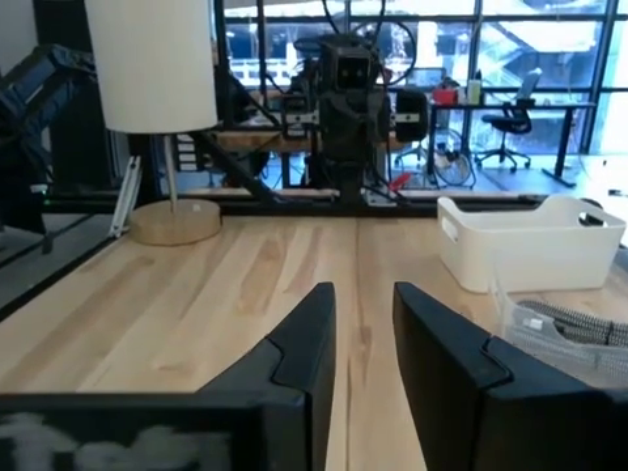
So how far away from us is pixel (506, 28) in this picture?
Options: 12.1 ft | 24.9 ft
12.1 ft
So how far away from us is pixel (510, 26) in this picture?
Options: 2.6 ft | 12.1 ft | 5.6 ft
12.1 ft
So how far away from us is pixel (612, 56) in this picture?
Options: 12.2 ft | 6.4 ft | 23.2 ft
12.2 ft
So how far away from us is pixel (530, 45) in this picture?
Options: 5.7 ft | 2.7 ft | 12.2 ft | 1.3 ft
12.2 ft
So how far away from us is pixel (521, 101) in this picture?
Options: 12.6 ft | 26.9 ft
12.6 ft
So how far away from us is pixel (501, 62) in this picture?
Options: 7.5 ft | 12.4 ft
12.4 ft
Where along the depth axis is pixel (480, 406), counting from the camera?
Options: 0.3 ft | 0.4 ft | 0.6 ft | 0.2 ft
0.2 ft
